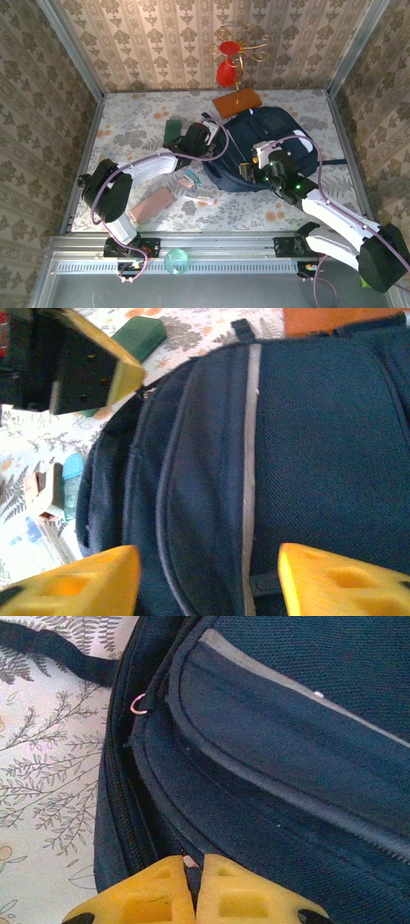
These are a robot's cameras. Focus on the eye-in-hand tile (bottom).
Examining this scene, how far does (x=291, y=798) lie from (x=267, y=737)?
1.03 inches

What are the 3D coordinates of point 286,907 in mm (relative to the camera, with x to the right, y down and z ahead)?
(16, 27, 66)

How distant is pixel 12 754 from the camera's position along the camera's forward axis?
0.213 meters

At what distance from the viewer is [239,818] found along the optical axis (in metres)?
0.118

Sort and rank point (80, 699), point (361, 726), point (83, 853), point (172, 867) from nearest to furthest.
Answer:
point (172, 867) < point (361, 726) < point (83, 853) < point (80, 699)

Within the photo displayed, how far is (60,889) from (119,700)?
0.118 m

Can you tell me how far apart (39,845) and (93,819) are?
36mm

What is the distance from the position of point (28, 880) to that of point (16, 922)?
0.023 meters

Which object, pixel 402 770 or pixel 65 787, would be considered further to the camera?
pixel 65 787

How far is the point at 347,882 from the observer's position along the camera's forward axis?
11.3 centimetres

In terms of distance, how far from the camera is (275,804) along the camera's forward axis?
4.63 inches

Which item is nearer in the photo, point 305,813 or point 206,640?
point 305,813

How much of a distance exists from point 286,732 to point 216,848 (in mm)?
53

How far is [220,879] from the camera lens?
78 millimetres

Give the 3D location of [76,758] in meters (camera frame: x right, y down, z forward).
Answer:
(-0.088, -0.008, 0.215)

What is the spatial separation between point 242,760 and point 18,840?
15.8 cm

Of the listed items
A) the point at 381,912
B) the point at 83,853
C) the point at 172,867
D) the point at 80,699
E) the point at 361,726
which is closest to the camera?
the point at 172,867

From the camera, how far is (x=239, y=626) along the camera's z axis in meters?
0.151

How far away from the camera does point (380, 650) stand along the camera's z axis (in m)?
0.158

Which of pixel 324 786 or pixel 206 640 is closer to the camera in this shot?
pixel 324 786

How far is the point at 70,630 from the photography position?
24.9 centimetres

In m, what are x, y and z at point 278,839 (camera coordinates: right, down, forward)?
(0.026, 0.025, 0.116)

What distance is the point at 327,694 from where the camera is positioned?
0.143m
